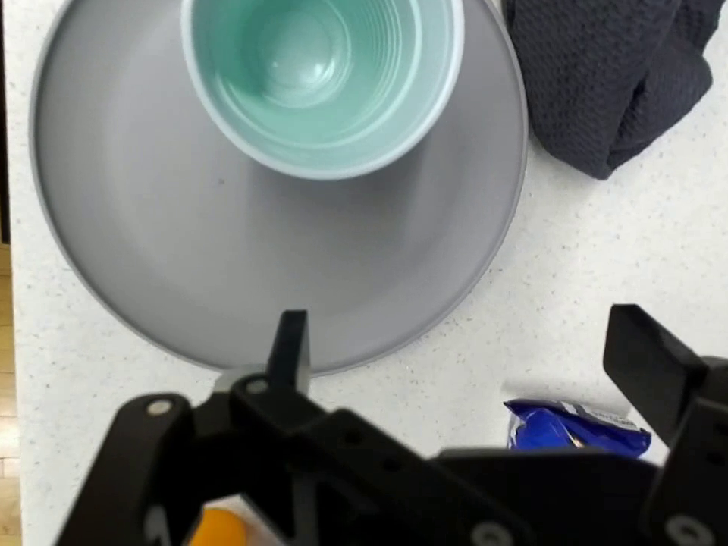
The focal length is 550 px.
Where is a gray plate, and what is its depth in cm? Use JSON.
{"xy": [167, 242], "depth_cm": 31.3}
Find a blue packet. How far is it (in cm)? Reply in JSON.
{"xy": [577, 431], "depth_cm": 37.7}
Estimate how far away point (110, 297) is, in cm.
30.8
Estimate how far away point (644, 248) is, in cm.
38.6
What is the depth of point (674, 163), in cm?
36.5
